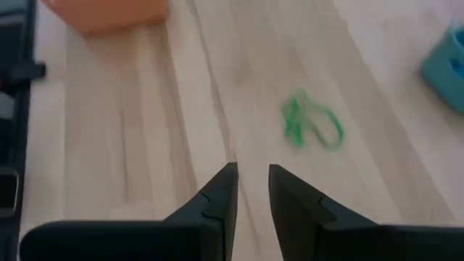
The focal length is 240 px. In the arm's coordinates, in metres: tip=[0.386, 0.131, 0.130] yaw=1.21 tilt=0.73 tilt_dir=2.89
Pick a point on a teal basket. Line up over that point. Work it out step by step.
Teal basket: at (444, 64)
Going straight down, the gripper lands at: (256, 198)
Error right in the picture ≈ 0.201 m
Error up in the picture ≈ 0.133 m
Picture right, in the arm's axes = (cos(yaw), sin(yaw)) = (cos(1.21), sin(1.21)) = (0.353, 0.936)
Picture up, in the arm's axes = (-sin(yaw), cos(yaw)) = (-0.936, 0.353)
Move = error right × picture right + error up × picture up = 0.201 × (0.353, 0.936) + 0.133 × (-0.936, 0.353) = (-0.054, 0.235) m
Target = tip + move = (0.386, 0.131) + (-0.054, 0.235) = (0.332, 0.366) m
Length of the move = √((-0.054)² + 0.235²) = 0.241 m
Lined up to begin with (within 0.02 m)? 0.241 ≥ 0.02, so no
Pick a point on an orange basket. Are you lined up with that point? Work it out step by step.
Orange basket: at (96, 17)
Going straight down, the gripper lands at: (256, 198)
Error right in the picture ≈ -0.194 m
Error up in the picture ≈ 0.220 m
Picture right, in the arm's axes = (cos(yaw), sin(yaw)) = (cos(1.21), sin(1.21)) = (0.353, 0.936)
Picture up, in the arm's axes = (-sin(yaw), cos(yaw)) = (-0.936, 0.353)
Move = error right × picture right + error up × picture up = -0.194 × (0.353, 0.936) + 0.220 × (-0.936, 0.353) = (-0.274, -0.104) m
Target = tip + move = (0.386, 0.131) + (-0.274, -0.104) = (0.112, 0.027) m
Length of the move = √((-0.274)² + (-0.104)²) = 0.293 m
Lined up (within 0.02 m)? 0.293 ≥ 0.02, so no
